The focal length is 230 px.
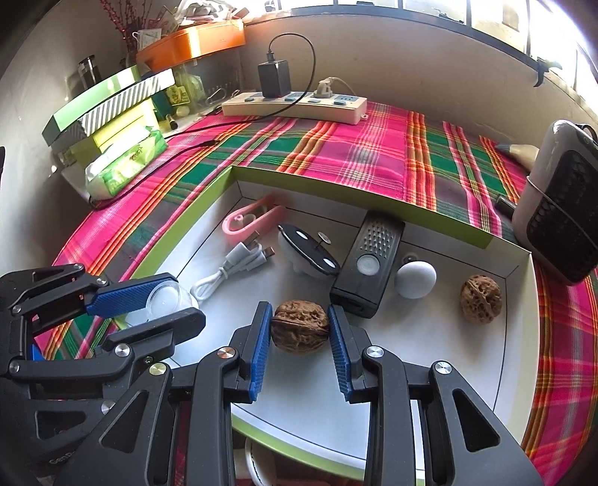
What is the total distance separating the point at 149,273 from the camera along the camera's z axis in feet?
0.416

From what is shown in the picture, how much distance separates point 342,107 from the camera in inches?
10.74

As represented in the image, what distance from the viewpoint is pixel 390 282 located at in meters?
0.135

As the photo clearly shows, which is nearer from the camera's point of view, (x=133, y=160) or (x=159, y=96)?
(x=133, y=160)

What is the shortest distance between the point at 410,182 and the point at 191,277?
20.8 cm

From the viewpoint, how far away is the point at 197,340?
0.124m

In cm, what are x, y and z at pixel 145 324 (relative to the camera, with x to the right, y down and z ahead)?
(-6.8, 3.3, 8.3)

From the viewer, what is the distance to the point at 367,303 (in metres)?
0.108

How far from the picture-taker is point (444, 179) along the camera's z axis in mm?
194

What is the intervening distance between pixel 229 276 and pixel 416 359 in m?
0.127

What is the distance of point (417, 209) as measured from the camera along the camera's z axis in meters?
0.126

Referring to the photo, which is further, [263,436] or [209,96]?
[209,96]

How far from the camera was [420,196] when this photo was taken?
0.184m

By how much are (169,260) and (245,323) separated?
7.0 centimetres

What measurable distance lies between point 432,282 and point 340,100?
30.3cm

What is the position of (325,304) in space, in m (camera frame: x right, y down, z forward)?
(0.017, 0.031, 0.132)

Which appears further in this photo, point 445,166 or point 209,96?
point 209,96
